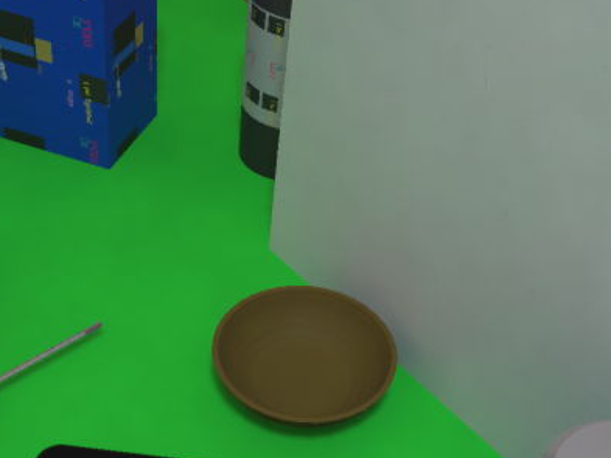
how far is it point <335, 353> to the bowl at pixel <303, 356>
around 1.7 centimetres
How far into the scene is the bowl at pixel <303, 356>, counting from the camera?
around 53.2 centimetres
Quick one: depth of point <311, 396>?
around 51.1 centimetres
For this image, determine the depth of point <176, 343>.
around 53.6 centimetres
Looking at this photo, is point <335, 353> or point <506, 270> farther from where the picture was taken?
point <335, 353>
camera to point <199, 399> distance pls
around 50.9 centimetres
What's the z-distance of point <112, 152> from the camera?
around 63.8 centimetres
